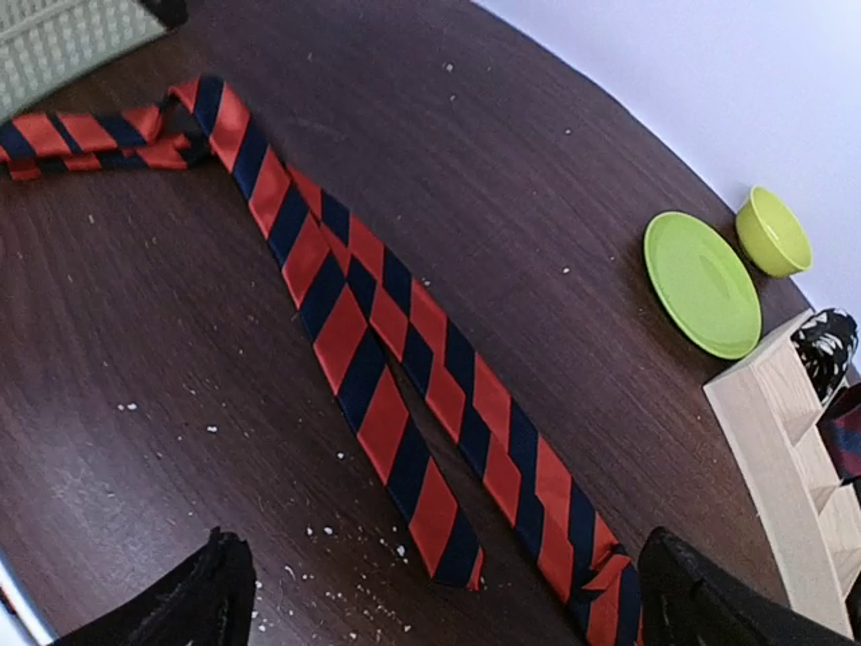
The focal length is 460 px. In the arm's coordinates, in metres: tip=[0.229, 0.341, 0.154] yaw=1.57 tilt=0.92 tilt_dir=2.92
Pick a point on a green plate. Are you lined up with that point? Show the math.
Green plate: pixel (704, 285)
Where the gripper would land if lowered straight down: (368, 549)
Offset right in the picture ~ 0.297 m
Offset up in the picture ~ 0.204 m
Picture right, in the arm's axes = (cos(yaw), sin(yaw)) = (cos(1.57), sin(1.57)) = (0.001, 1.000)
Picture up, in the arm's axes = (-sin(yaw), cos(yaw)) = (-1.000, 0.001)
Move = offset right * picture right + offset up * picture up = 0.297 * (0.001, 1.000) + 0.204 * (-1.000, 0.001) = (-0.204, 0.297) m
New position = tip + move = (0.229, 0.341) + (-0.204, 0.297) = (0.025, 0.638) m
Length of the move = sqrt((-0.204)**2 + 0.297**2) = 0.360 m
Lined up (within 0.02 m)? 0.360 >= 0.02, so no
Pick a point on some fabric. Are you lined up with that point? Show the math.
Fabric: pixel (363, 306)
Where the gripper would land if lowered straight down: (368, 549)
Offset right in the picture ~ -0.008 m
Offset up in the picture ~ 0.143 m
Picture right, in the arm's axes = (cos(yaw), sin(yaw)) = (cos(1.57), sin(1.57)) = (0.001, 1.000)
Picture up, in the arm's axes = (-sin(yaw), cos(yaw)) = (-1.000, 0.001)
Move = offset right * picture right + offset up * picture up = -0.008 * (0.001, 1.000) + 0.143 * (-1.000, 0.001) = (-0.143, -0.008) m
New position = tip + move = (0.229, 0.341) + (-0.143, -0.008) = (0.086, 0.333) m
Length of the move = sqrt((-0.143)**2 + (-0.008)**2) = 0.143 m
Lined up (within 0.02 m)? 0.143 >= 0.02, so no
